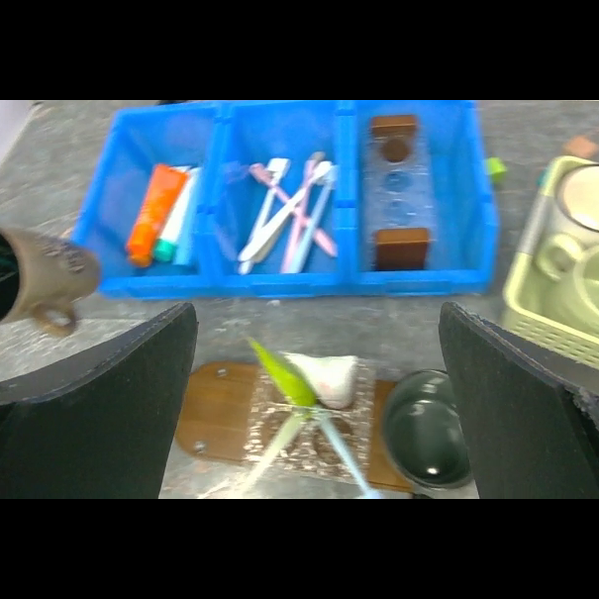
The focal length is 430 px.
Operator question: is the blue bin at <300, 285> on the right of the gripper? No
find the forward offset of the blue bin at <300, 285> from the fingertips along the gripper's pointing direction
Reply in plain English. It's 0.203 m.
